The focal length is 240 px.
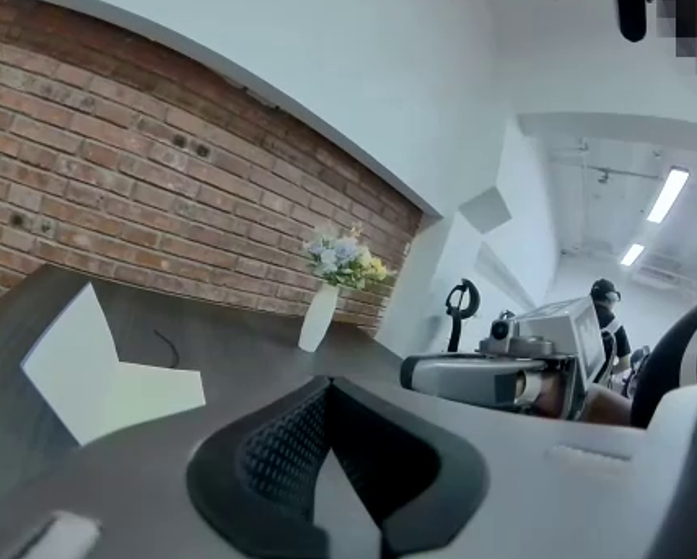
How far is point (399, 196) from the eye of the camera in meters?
1.118

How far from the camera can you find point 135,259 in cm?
55.0

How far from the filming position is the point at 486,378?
0.151 meters

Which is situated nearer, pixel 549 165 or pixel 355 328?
pixel 355 328

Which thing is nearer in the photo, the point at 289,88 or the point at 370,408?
the point at 370,408

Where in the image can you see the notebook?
(106, 372)

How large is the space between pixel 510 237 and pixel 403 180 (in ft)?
4.824

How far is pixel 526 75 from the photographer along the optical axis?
994mm

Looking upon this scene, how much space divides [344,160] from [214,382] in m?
0.836

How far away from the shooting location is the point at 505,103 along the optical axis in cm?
99.1

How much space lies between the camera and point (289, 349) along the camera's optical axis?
26.05 inches

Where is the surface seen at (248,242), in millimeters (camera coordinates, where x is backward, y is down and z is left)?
(-750, -120, 324)

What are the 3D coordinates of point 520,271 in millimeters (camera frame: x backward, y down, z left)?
(-2257, -63, -1746)

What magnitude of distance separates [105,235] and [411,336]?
1.265 m

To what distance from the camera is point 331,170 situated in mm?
856

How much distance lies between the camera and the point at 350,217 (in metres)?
0.980

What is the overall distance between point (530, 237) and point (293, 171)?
100.86 inches

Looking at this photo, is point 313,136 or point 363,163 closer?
point 313,136
